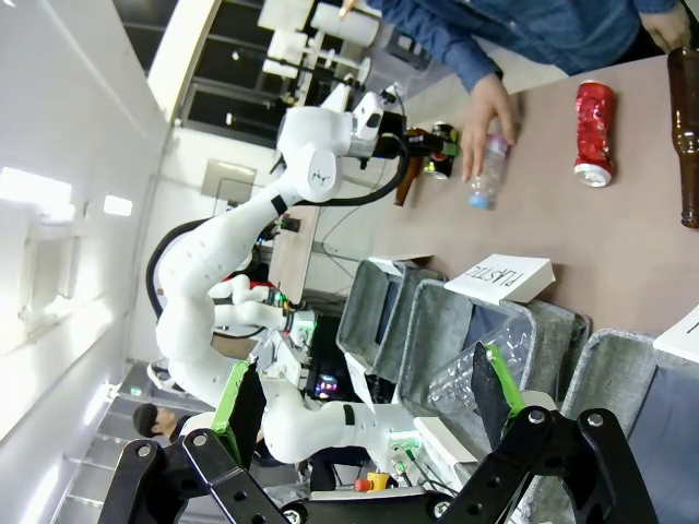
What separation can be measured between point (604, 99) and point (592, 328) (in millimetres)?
271

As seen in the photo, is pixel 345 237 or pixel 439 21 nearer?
pixel 439 21

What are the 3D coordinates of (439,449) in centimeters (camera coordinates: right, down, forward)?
(13.8, 24.8, 51.4)

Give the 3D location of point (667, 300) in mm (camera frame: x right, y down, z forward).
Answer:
(318, 27, 294)

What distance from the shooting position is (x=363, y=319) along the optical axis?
0.999 m

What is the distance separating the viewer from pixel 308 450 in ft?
3.086

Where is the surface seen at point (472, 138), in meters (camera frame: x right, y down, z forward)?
(0.215, -0.222, 0.605)

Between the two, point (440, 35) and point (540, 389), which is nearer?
point (540, 389)

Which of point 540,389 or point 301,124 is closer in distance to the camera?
point 540,389

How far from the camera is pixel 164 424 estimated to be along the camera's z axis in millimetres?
1841

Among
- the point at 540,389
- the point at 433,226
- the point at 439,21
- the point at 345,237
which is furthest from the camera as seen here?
the point at 345,237

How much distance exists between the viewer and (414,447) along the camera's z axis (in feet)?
2.899

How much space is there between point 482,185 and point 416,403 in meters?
0.395

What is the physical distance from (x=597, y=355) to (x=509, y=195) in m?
0.354

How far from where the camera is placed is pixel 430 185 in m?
0.865

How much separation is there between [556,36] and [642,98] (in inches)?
8.26

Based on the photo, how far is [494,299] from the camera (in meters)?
0.449

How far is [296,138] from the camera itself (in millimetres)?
613

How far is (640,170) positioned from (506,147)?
0.282 m

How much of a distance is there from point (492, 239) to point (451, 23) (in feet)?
1.254

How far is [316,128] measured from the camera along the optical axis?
0.611 metres

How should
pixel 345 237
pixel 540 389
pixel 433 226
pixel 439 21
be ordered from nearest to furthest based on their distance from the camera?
pixel 540 389
pixel 439 21
pixel 433 226
pixel 345 237

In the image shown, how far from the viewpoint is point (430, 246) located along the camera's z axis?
2.709 ft
